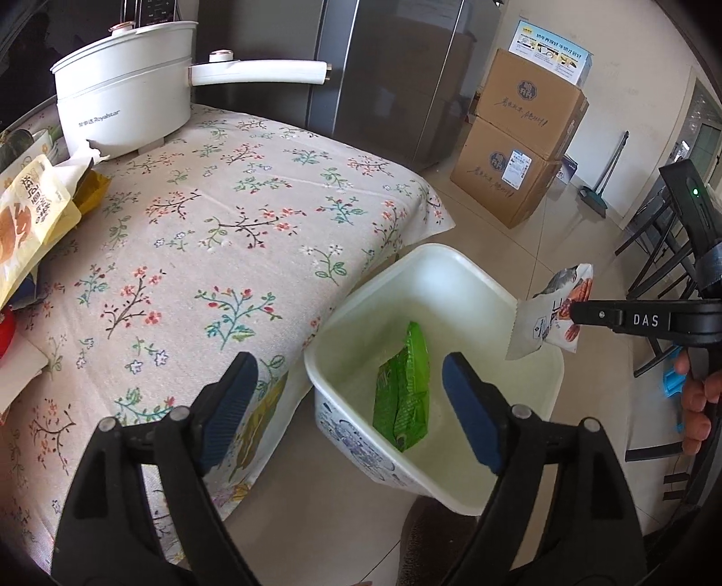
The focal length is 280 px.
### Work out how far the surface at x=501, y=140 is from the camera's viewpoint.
I'd say 30.3 in.

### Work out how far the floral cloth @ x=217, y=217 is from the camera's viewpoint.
I'd say 8.1 in.

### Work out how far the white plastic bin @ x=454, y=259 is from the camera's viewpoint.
I'd say 12.1 in.

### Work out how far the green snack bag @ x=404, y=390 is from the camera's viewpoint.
I'd say 14.8 in.

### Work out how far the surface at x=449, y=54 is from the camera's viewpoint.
I'd say 21.0 in.

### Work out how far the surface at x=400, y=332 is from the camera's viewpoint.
I'd say 16.3 in.

